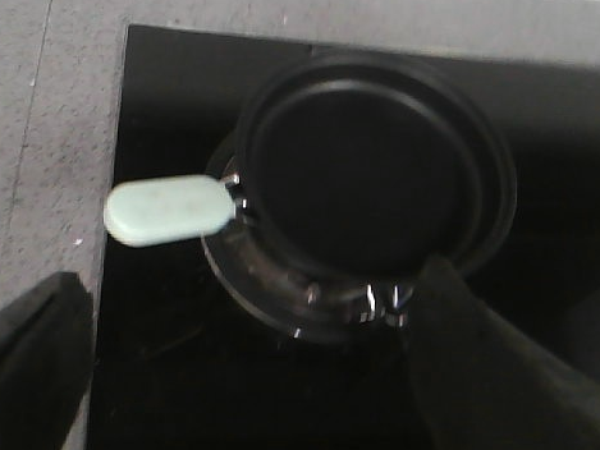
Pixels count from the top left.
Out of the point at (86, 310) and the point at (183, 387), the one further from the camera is the point at (183, 387).
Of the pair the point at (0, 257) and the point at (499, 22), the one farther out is the point at (499, 22).
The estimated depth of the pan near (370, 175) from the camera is 38.3 cm.
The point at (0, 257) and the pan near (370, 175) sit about 23.4 cm from each other.
